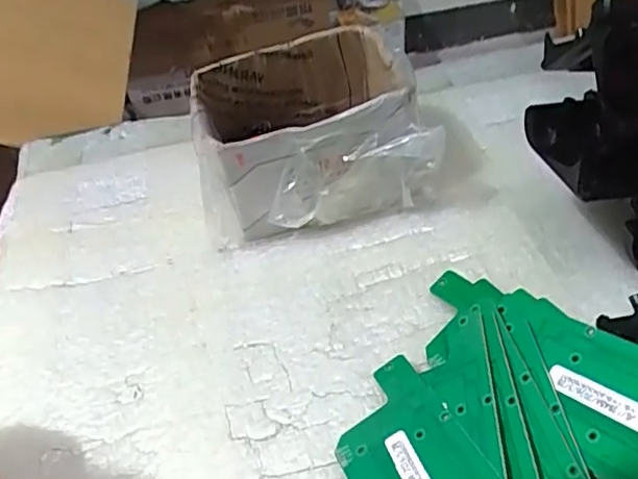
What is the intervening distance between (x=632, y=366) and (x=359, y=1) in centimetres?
176.3

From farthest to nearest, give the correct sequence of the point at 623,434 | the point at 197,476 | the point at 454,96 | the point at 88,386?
the point at 454,96
the point at 88,386
the point at 197,476
the point at 623,434

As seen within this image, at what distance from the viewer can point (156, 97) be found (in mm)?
1532

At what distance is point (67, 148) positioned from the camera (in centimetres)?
48.1

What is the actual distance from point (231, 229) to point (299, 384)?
11.1cm

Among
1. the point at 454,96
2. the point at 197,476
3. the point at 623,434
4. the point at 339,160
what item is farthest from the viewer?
the point at 454,96

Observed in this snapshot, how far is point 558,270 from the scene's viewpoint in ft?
1.193

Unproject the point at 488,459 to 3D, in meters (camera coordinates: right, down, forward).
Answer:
(0.069, 0.090, 0.257)

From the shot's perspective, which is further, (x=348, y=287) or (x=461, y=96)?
(x=461, y=96)

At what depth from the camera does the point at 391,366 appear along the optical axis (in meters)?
0.321

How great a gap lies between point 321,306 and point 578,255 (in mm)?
155

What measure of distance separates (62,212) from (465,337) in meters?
0.279

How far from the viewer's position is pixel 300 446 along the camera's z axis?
300 millimetres

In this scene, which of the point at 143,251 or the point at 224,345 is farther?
the point at 143,251

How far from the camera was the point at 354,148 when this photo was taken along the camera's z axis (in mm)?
361

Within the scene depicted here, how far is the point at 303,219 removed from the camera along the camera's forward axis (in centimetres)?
38.5

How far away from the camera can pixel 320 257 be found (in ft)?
1.244

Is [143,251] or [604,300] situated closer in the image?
[604,300]

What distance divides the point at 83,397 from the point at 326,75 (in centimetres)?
25.5

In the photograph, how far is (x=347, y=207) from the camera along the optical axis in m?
0.389

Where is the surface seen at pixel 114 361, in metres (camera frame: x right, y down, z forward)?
(-0.111, 0.066, 0.340)

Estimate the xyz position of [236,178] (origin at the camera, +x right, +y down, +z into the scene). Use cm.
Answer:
(-4.8, -3.5, 36.1)

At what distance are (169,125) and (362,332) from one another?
0.238m
